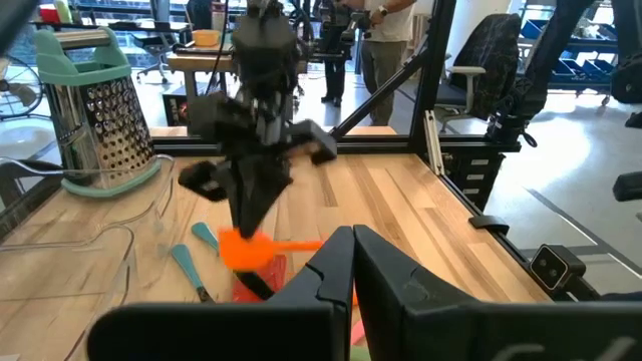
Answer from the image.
Estimate the distance from the camera to pixel 214,43. -> 2.05 metres
Report the depth value at pixel 149,67. -> 3.52 metres
the depth at pixel 596,170? -> 2.60 metres
What's the range from the camera to pixel 478,153? -> 0.79 metres
